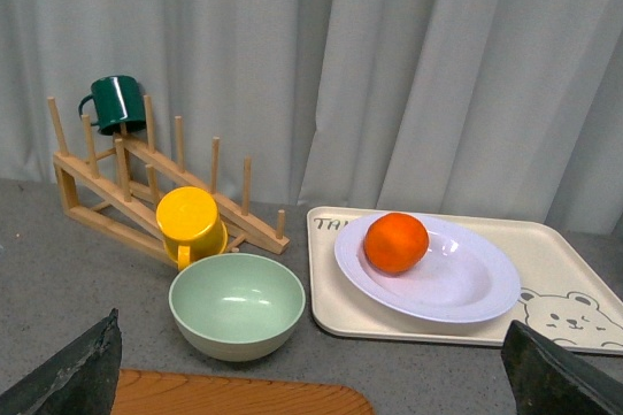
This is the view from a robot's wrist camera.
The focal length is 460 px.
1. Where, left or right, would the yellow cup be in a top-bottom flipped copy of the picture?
left
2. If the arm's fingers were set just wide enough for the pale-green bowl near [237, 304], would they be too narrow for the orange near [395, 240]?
no
